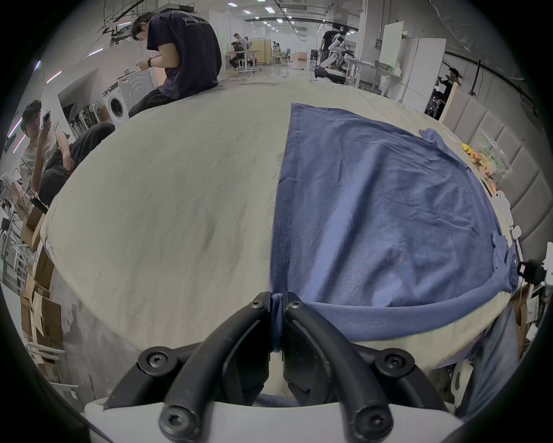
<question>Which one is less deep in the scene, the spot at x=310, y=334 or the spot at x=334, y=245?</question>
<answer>the spot at x=310, y=334</answer>
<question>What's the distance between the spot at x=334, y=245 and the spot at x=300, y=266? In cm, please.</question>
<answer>~3.7 centimetres</answer>
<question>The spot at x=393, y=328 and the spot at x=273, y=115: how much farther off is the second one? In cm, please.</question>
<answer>~21.9 centimetres</answer>
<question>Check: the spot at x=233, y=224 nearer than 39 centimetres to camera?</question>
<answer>yes</answer>
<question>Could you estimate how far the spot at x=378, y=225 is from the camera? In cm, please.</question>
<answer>~16.1 centimetres</answer>
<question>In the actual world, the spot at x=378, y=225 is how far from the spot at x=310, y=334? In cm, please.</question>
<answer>~14.8 centimetres</answer>
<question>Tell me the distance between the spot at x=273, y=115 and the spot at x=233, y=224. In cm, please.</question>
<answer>~28.6 centimetres</answer>
